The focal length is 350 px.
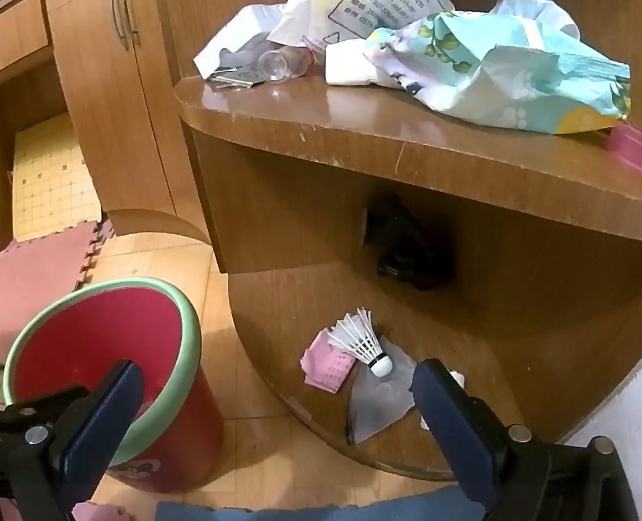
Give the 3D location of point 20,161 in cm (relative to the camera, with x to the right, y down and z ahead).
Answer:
(-114.5, -40.0, 91.7)

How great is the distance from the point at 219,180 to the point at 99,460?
433mm

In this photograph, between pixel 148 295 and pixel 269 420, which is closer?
pixel 148 295

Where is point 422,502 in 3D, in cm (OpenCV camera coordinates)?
(14.9, 32.4, 36.9)

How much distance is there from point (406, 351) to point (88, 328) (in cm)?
43.0

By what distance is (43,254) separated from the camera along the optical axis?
0.842 m

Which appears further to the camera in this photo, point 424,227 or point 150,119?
point 150,119

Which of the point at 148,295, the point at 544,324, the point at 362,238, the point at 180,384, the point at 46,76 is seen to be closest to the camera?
the point at 180,384

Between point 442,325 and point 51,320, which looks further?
point 442,325

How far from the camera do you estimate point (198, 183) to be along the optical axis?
477 millimetres

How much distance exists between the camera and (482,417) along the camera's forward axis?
83mm

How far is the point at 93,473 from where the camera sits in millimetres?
68

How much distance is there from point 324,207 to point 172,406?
0.350 meters

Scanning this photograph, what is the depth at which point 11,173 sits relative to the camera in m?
0.929

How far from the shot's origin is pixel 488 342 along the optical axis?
435 millimetres

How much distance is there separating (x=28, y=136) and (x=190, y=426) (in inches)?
52.81

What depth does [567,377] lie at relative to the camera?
0.281m

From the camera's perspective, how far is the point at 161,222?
87.1cm

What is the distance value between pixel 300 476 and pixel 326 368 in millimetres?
176

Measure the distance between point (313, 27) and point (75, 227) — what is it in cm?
108.3

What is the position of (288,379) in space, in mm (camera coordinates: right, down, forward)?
(-39, 150, 417)

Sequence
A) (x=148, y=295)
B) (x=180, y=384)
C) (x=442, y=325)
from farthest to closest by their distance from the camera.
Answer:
1. (x=442, y=325)
2. (x=148, y=295)
3. (x=180, y=384)

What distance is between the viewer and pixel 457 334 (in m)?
0.455
